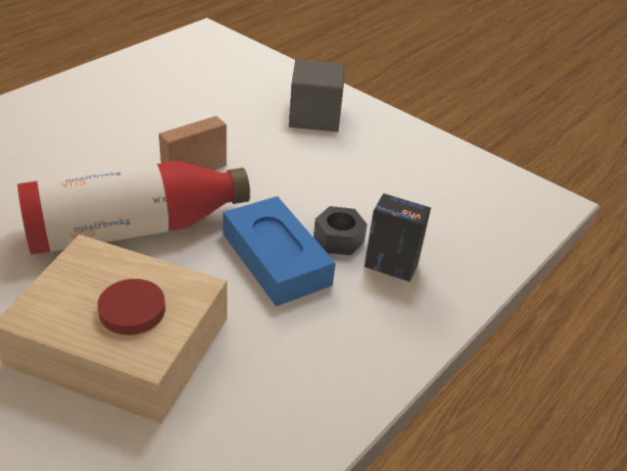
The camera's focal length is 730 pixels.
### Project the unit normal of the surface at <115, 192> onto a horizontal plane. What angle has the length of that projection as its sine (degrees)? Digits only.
32

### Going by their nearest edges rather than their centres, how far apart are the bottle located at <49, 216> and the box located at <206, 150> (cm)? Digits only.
2.3

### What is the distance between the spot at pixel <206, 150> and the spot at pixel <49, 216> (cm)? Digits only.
16.7

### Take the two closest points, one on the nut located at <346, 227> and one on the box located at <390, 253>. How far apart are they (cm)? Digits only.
1.1

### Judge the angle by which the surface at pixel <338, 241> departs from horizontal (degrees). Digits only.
90

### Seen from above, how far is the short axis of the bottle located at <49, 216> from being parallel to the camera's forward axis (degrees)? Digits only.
20

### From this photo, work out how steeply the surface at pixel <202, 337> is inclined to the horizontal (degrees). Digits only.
90

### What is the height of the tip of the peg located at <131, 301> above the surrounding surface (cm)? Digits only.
0.9

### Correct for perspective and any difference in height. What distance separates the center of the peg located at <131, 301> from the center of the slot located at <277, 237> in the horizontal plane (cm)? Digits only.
14.0

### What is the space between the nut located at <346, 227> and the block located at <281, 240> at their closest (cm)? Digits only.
1.4

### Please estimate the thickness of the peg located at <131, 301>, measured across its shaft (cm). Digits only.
4.4

